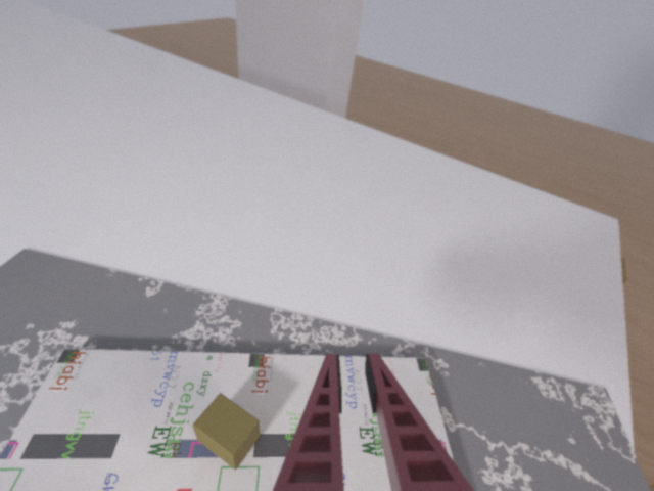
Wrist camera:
Give the depth of the spot at x=136, y=299 relative to the camera. In millimetres, please. Roughly is fine.
=> 250
Could you estimate how much farther the spot at x=3, y=178 is from the camera than the spot at x=22, y=248? In millimetres, please. Roughly is fine.
=> 61
Give me the depth of the spot at x=82, y=282. In millimetres, please. Roughly is fine.
=> 255
Which is nearer in depth, the block at x=227, y=430 or the spot at x=507, y=284?
=> block at x=227, y=430
Give me the range from the camera to the spot at x=98, y=312. In millimetres, please. Roughly is fine.
=> 239
